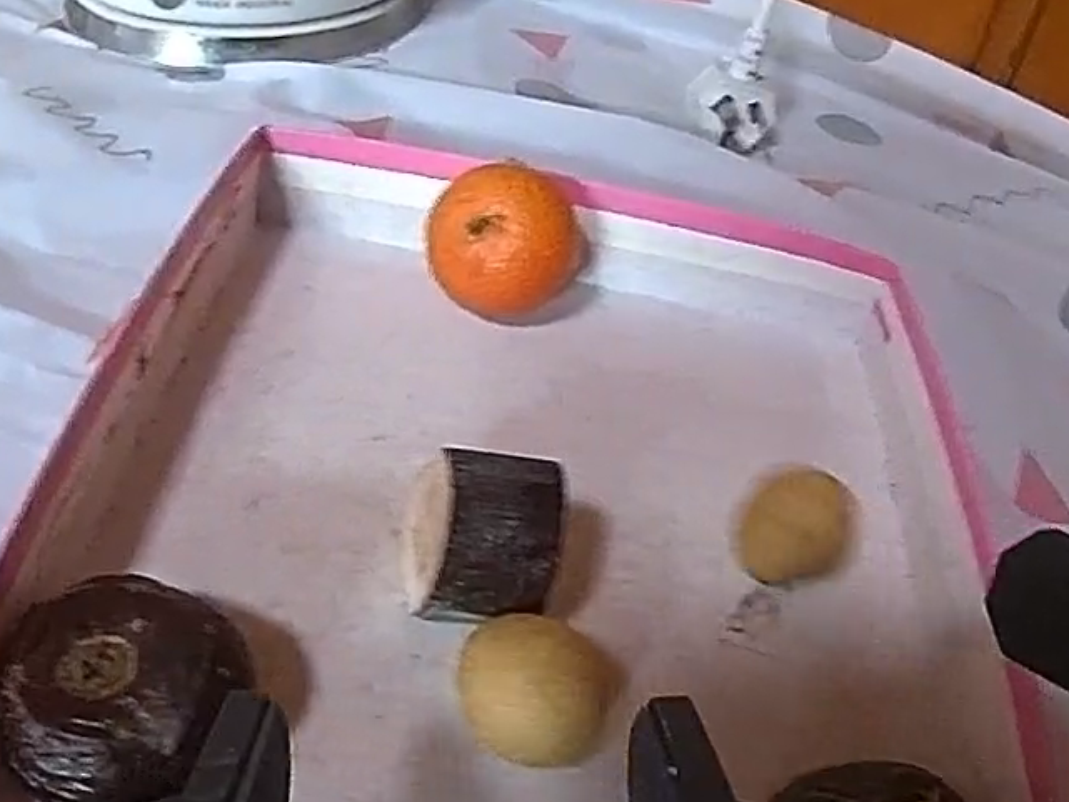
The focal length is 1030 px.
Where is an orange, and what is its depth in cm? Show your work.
Location: (504, 239)
Edge pixels: (447, 185), (556, 294)
Size in pixels = sqrt((556 - 447)^2 + (294 - 185)^2) = 154 px
Actual size ≈ 3.9 cm
Distance from the camera = focal length * actual size / size in pixels = 1030 * 3.9 / 154 = 26.1 cm
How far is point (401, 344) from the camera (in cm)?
25.7
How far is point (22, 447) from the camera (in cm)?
22.0
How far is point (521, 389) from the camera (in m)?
0.25
